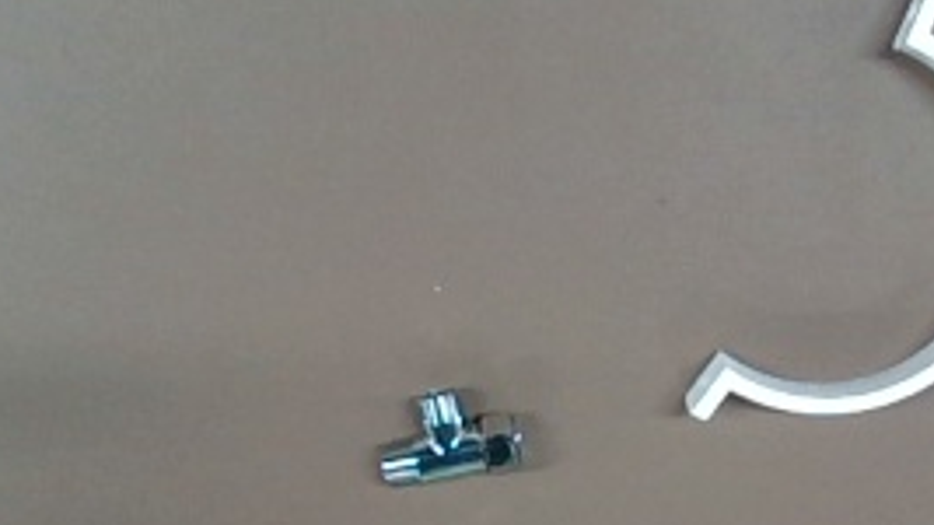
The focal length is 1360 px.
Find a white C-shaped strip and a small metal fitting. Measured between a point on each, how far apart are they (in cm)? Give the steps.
White C-shaped strip: pixel (729, 376), depth: about 56.1 cm
Small metal fitting: pixel (456, 446), depth: about 56.6 cm
Gap in the image plane: about 11.7 cm
Depth gap = 56.6 - 56.1 = 0.5 cm
Distance = sqrt(gap in the image plane^2 + depth gap^2) = sqrt(11.7^2 + 0.5^2) = 11.7 cm
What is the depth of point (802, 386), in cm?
57.0
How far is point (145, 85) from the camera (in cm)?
54.0
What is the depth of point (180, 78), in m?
0.539
